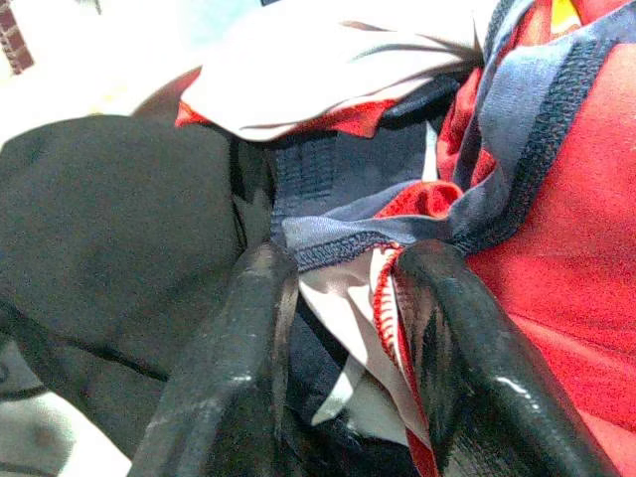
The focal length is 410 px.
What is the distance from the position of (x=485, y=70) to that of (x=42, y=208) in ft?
0.585

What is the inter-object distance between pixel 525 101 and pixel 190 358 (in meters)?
0.089

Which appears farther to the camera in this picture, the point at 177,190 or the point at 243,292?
the point at 177,190

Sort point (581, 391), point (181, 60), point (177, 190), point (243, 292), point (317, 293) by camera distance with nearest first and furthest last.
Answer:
point (243, 292) → point (581, 391) → point (317, 293) → point (177, 190) → point (181, 60)

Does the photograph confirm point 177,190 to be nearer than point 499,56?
No

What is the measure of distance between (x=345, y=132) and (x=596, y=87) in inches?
4.31

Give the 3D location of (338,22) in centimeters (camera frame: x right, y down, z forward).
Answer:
(0.7, -9.5, 17.5)

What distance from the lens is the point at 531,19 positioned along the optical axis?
13.2 centimetres

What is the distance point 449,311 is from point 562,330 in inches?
1.96

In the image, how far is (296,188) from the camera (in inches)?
7.51

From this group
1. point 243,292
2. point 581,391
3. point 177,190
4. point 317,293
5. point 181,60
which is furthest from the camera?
point 181,60

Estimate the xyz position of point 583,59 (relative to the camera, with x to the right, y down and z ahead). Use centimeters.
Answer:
(5.8, -4.0, 8.9)

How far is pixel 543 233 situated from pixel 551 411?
0.178ft

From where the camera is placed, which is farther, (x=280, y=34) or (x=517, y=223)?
(x=280, y=34)

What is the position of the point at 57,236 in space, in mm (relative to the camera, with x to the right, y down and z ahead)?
(-105, -1, 157)

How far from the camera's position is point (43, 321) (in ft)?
0.495

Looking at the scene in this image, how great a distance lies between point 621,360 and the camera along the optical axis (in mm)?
88

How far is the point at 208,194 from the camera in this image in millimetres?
179

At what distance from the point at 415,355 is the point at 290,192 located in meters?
0.119

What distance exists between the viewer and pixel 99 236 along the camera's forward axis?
0.517 ft

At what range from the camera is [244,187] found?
20.2 centimetres

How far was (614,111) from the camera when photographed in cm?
8.5

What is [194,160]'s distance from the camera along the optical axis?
186 mm
